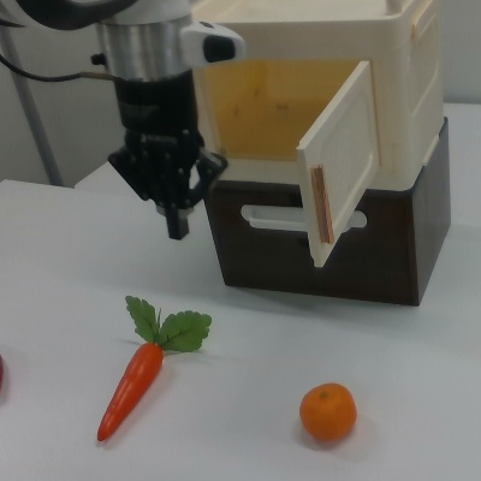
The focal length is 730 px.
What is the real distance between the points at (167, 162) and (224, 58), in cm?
11.7
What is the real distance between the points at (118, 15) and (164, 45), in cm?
4.6
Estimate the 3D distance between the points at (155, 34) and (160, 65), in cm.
2.8
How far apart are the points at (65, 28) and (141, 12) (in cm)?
7.6
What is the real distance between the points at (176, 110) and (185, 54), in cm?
5.3
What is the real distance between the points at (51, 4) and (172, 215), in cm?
26.1
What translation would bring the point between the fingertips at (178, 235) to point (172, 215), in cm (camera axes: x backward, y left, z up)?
2.5, 0.2, 2.0
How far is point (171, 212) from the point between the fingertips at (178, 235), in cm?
3.5
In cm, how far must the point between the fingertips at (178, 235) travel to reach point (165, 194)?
5.3
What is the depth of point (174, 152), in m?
0.725
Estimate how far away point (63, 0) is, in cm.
56.2
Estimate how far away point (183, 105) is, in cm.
69.7
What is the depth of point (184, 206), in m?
0.759
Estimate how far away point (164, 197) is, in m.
0.758
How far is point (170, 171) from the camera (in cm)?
73.2
